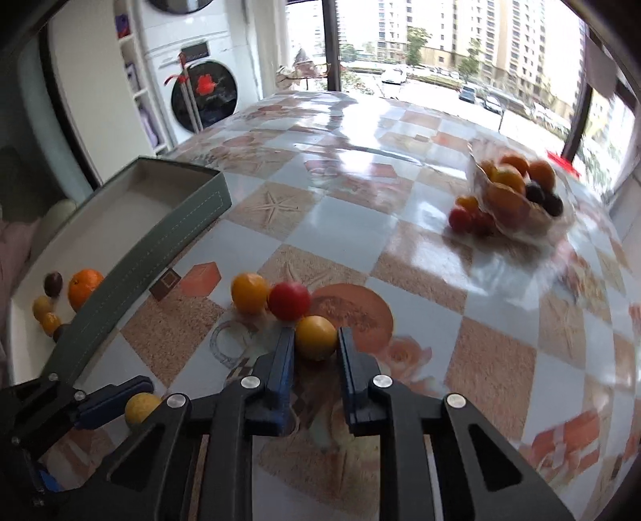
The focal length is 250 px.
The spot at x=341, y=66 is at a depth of 51 inches.
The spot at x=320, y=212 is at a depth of 8 inches.
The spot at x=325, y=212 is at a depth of 8 inches.
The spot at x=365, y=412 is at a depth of 3 inches.
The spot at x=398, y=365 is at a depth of 5 inches.
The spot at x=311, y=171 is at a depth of 9 inches.
